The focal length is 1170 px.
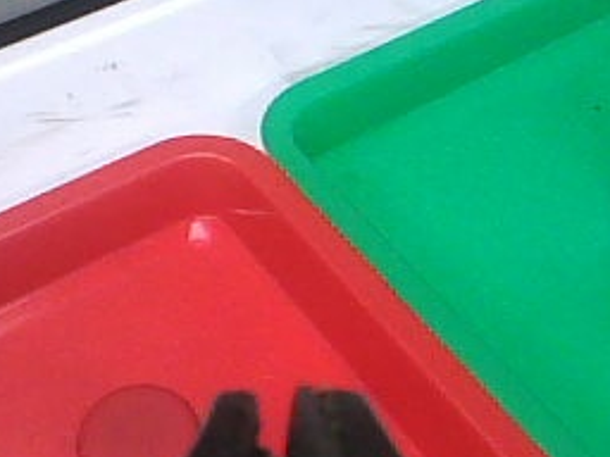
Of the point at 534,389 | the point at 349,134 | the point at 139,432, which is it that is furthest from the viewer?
the point at 349,134

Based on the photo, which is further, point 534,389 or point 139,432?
point 534,389

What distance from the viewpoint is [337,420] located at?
113mm

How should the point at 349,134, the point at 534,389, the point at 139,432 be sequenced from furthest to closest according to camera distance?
the point at 349,134 → the point at 534,389 → the point at 139,432

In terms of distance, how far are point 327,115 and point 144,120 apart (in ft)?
0.294

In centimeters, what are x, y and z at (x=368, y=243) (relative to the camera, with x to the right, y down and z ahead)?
(2.5, 0.6, 46.6)

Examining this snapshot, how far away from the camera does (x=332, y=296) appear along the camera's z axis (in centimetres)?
45.6

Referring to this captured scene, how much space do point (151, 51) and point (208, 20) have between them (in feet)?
0.122

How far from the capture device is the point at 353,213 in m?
0.478

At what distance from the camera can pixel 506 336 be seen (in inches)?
18.63

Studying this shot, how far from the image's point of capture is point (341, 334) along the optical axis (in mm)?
456

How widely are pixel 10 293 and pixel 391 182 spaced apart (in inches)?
6.85

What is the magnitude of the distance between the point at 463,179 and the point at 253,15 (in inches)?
6.02

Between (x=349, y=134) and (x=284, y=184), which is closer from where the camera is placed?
(x=284, y=184)

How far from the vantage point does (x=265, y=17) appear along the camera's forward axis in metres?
0.605

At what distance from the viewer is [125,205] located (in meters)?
0.486

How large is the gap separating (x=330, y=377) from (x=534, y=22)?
23.0 centimetres

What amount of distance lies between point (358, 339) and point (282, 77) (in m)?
0.175

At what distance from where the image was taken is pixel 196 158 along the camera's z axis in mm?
495

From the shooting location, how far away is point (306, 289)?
1.535 feet

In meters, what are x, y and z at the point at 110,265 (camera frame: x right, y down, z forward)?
(-0.081, 0.015, 0.489)

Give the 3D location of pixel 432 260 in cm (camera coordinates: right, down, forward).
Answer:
(5.4, 1.4, 49.8)
